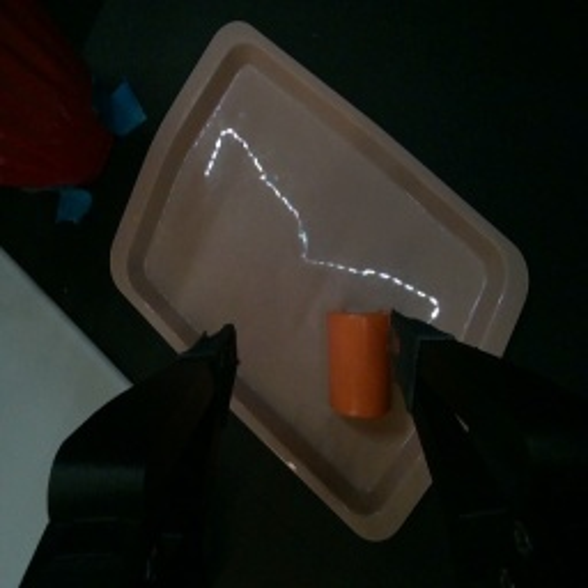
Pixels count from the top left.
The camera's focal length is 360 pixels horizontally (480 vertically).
### please estimate depth for the spot at (106, 295)
In cm, please.
23.3

### Which is nearer in depth, the spot at (28, 322) or the spot at (53, 53)?
spot at (53, 53)

### Could you figure out which of the spot at (10, 279) and the spot at (56, 72) is farther away?
spot at (10, 279)

### What is the depth value of the plate at (276, 253) (cm)?
22.1

### What distance is the spot at (341, 93) from the camera at (cm)?
22.3

### If I'm looking through this camera, how far away is the spot at (511, 35) (cm)?
20.9

### What's the as-the-crow-flies distance from the spot at (106, 295) to the plate at (276, 253) (cm)?
11.3

